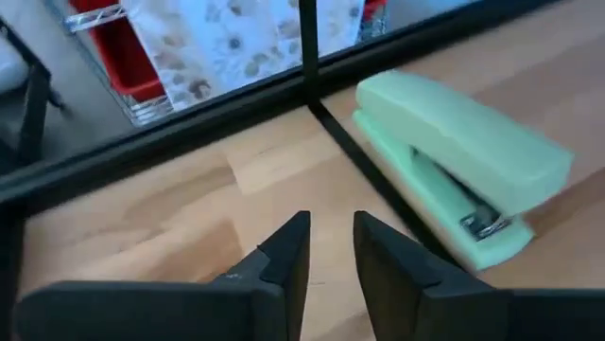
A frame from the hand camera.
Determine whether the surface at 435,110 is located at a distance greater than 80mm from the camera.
Yep.

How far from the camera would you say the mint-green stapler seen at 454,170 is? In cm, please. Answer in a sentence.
The camera is separated from the mint-green stapler seen at 454,170 by 14cm.

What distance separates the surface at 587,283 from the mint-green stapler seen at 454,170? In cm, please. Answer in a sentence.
A straight line from the surface at 587,283 to the mint-green stapler seen at 454,170 would be 8cm long.

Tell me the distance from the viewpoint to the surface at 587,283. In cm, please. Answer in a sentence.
In this image, the depth of the surface at 587,283 is roughly 14cm.

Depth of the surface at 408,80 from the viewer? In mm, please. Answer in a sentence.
Looking through the camera, the surface at 408,80 is about 173mm away.

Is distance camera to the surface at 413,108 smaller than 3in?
Nope.

